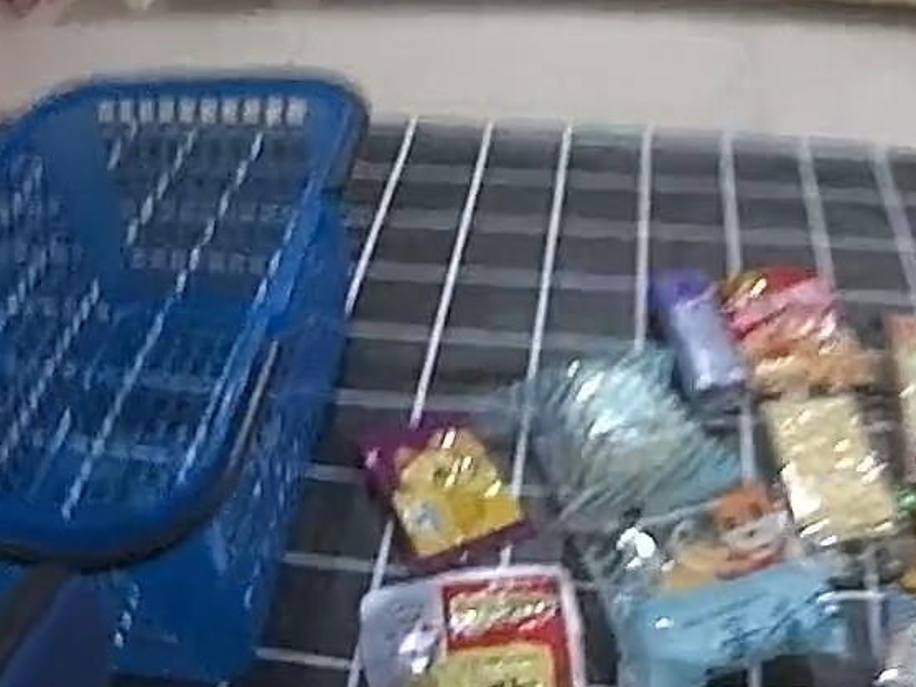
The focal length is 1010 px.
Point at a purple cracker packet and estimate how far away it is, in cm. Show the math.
Pixel: (432, 472)
Edges: (391, 513), (495, 456)
Size in the image = √((495 − 391)² + (513 − 456)²) = 119 px
Real size ≈ 5.1 cm
Distance = focal length × real size ÷ size in the image = 1010 × 5.1 ÷ 119 = 43.3 cm
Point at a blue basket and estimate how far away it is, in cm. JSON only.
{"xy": [94, 374], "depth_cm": 47.4}
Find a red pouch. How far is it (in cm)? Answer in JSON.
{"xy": [468, 658], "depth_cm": 34.7}
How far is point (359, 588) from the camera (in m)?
0.387
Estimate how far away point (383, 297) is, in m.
0.521
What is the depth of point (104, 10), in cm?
182.8
